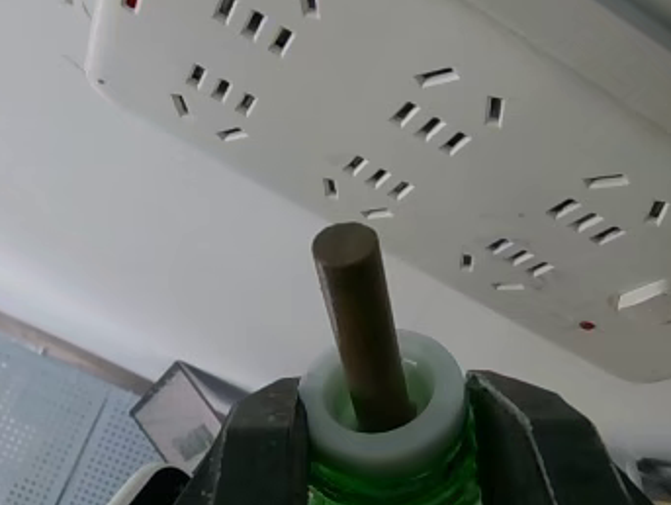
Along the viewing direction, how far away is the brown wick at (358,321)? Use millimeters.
83
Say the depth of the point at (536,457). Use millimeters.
74
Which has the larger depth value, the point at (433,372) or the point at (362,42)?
point at (362,42)
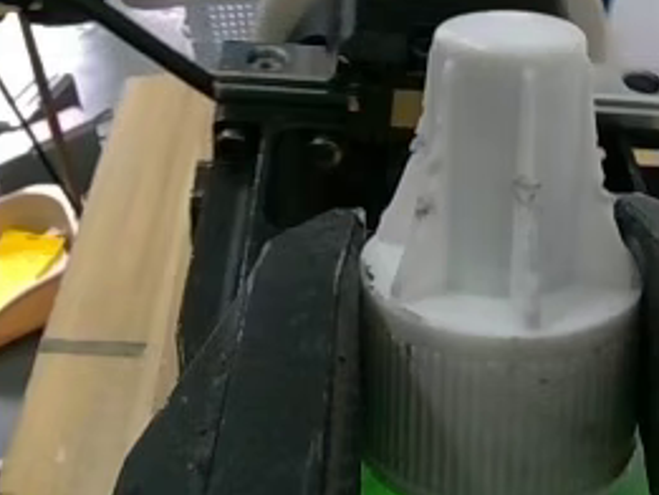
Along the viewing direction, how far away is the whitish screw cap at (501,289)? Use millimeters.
86
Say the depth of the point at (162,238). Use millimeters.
493
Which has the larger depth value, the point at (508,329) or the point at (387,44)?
point at (387,44)
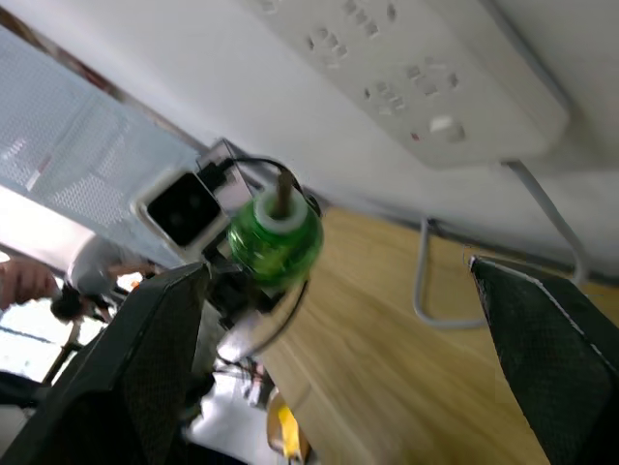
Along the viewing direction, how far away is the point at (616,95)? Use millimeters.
160
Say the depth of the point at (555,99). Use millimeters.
166
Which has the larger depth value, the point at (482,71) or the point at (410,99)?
point at (410,99)
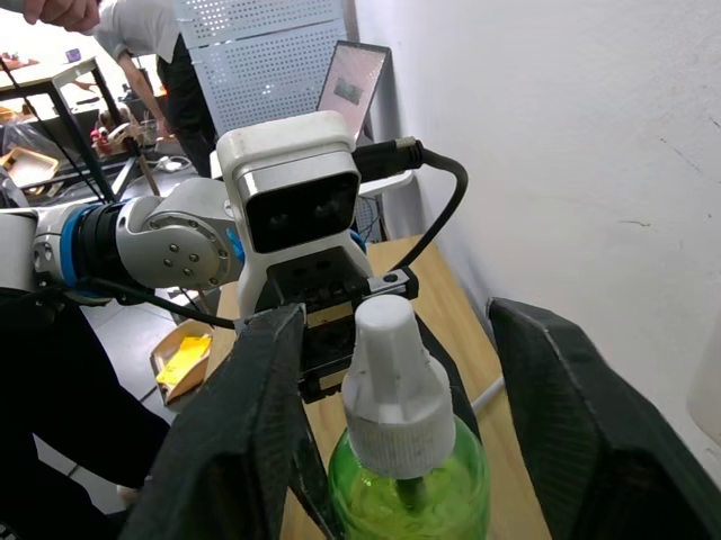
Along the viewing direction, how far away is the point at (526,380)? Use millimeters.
82
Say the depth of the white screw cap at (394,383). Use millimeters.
96
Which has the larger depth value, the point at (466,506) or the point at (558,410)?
point at (466,506)
